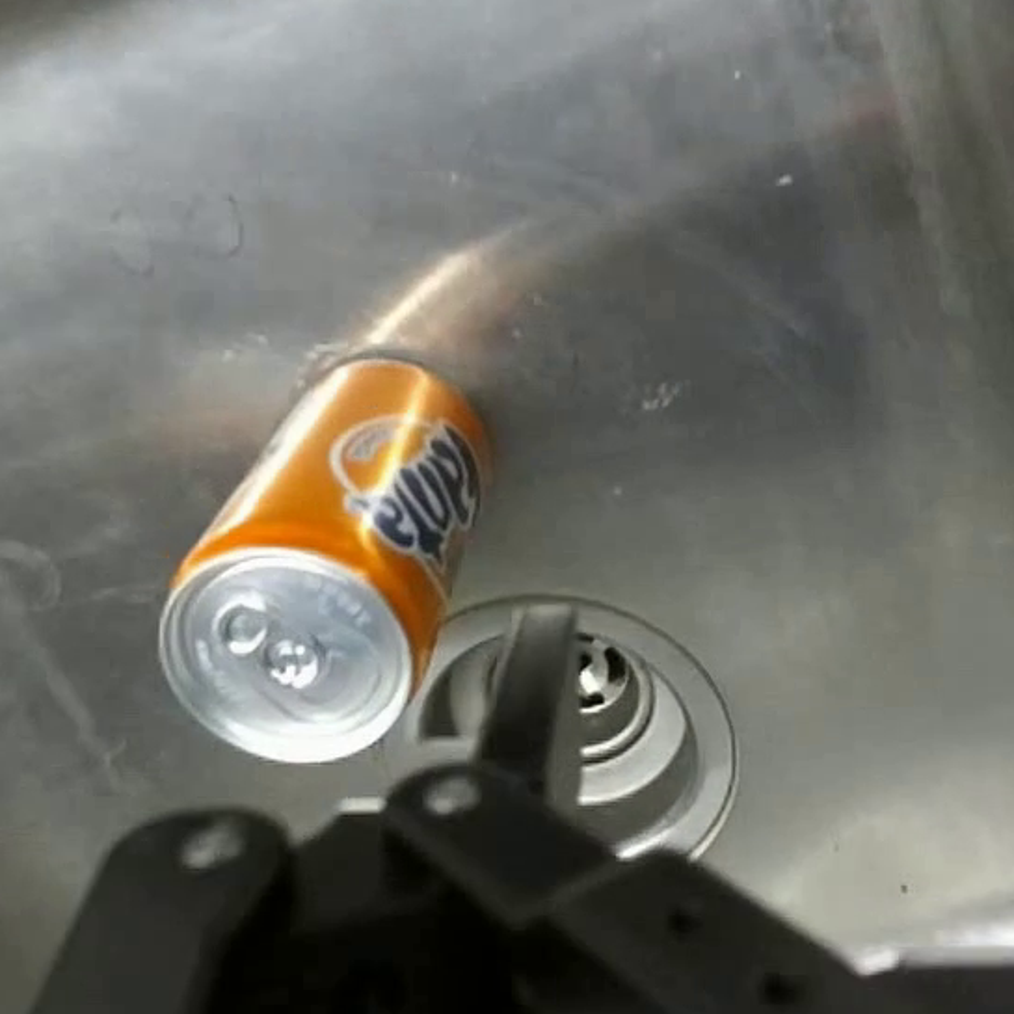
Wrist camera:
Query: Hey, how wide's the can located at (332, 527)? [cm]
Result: roughly 5.4 centimeters
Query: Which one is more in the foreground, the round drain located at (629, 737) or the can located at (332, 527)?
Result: the can
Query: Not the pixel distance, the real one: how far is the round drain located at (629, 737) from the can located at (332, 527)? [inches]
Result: roughly 7.3 inches
